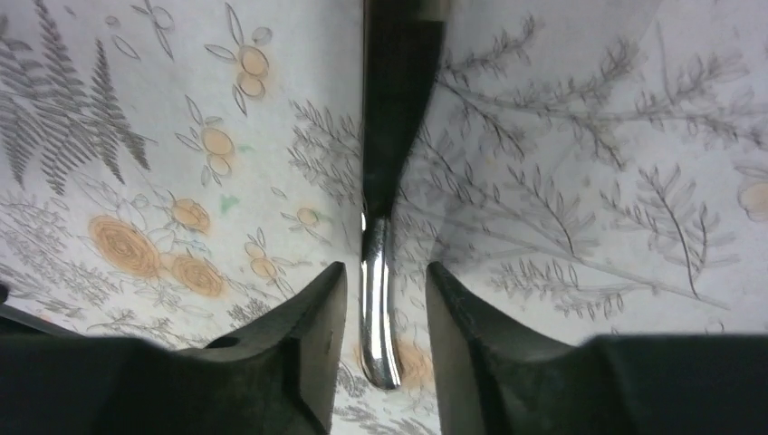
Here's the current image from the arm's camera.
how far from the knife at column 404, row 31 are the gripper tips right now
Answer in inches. About 3.3 inches.
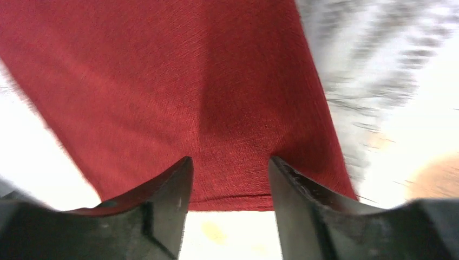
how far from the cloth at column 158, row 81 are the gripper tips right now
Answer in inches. About 2.8 inches.
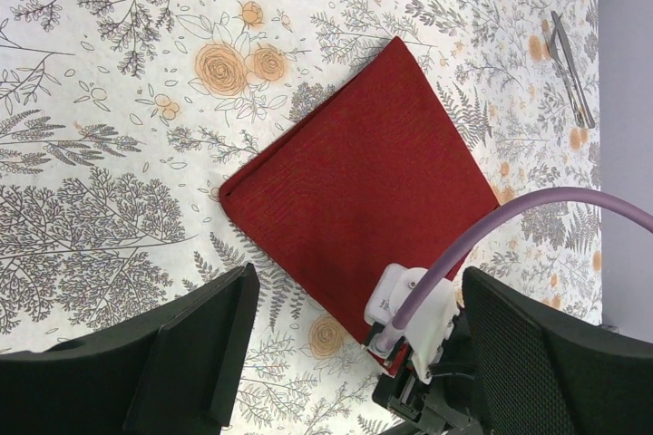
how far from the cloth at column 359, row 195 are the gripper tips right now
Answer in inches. About 8.8 inches.
